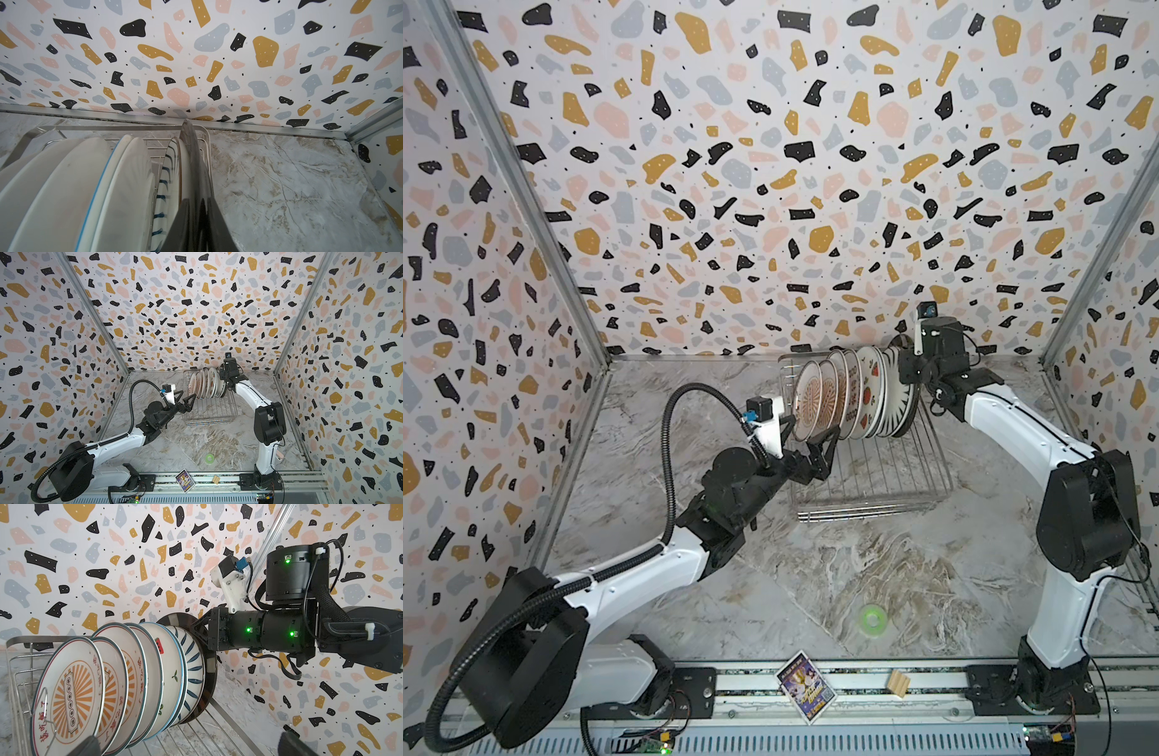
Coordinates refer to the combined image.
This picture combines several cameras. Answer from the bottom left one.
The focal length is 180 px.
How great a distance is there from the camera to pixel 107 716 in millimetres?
243

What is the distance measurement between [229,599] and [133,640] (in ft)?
0.55

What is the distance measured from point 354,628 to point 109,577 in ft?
1.63

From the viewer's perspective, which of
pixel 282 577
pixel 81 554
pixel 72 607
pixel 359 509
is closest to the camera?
pixel 282 577

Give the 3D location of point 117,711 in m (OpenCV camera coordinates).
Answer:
(-0.119, 0.108, 0.241)

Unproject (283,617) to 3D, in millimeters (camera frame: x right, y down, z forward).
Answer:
(108, -14, 252)

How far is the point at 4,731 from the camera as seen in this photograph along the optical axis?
26.0 centimetres

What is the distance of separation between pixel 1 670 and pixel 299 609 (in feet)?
1.80

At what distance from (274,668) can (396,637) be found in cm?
56.4

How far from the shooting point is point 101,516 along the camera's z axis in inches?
15.67

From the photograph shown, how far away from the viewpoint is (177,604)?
2.146 ft

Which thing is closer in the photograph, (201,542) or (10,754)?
(10,754)

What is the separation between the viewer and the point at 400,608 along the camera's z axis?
1.809ft

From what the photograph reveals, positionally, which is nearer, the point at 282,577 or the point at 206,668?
the point at 282,577

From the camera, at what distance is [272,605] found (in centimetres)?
27.3

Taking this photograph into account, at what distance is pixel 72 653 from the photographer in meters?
0.28

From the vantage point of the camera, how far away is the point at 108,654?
11.01 inches
